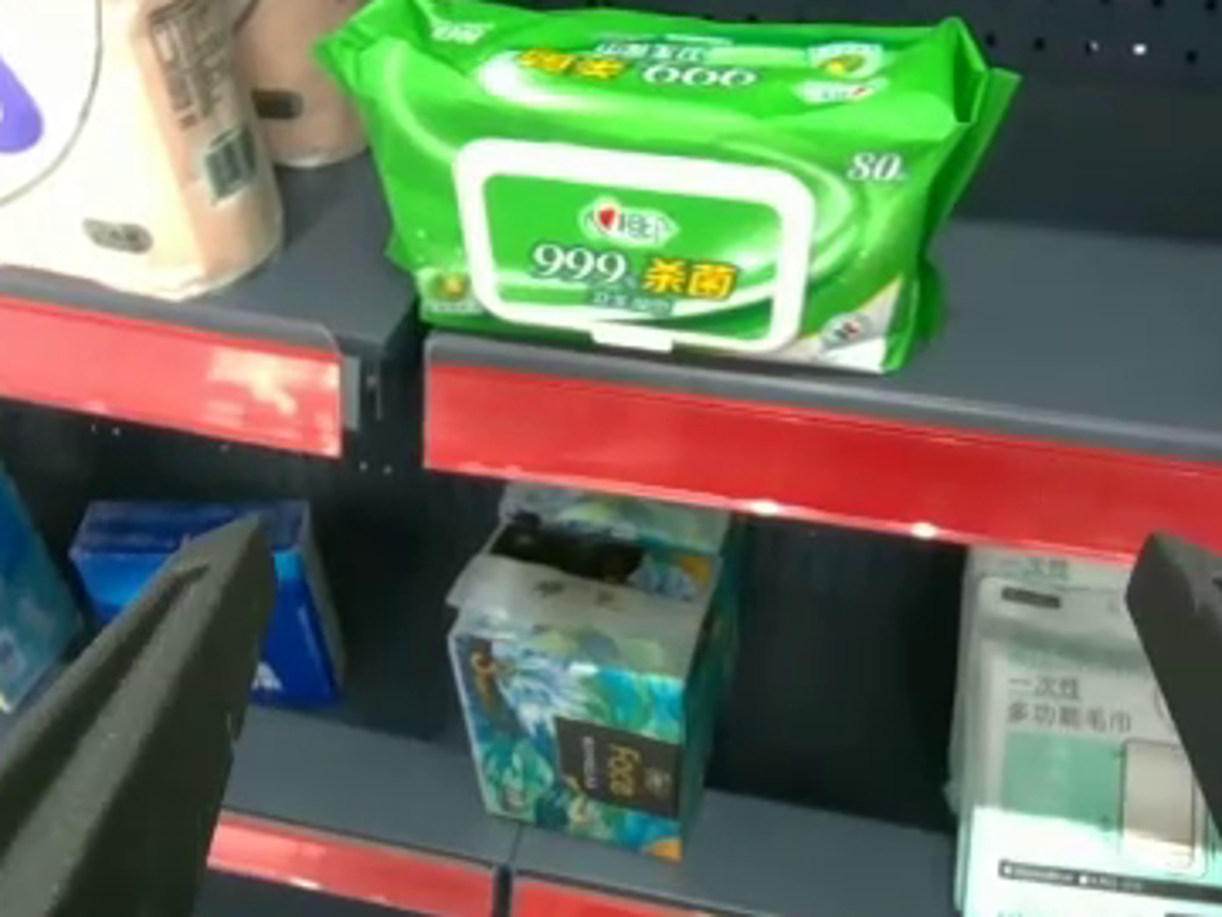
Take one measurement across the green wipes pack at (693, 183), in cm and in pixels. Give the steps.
Actual span ~ 18.7 cm
Edge pixels: (378, 165), (954, 198)
Apparent span = sqrt((954 - 378)**2 + (198 - 165)**2) = 577 px
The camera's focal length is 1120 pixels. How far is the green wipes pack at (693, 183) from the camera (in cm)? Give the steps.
Distance = focal length * actual span / apparent span = 1120 * 18.7 / 577 = 36.3 cm
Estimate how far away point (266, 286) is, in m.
0.429
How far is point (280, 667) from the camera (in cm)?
73.9
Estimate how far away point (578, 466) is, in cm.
41.4
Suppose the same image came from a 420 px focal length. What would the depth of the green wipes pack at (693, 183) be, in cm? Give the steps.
Distance = focal length * actual span / apparent span = 420 * 18.7 / 577 = 13.6 cm
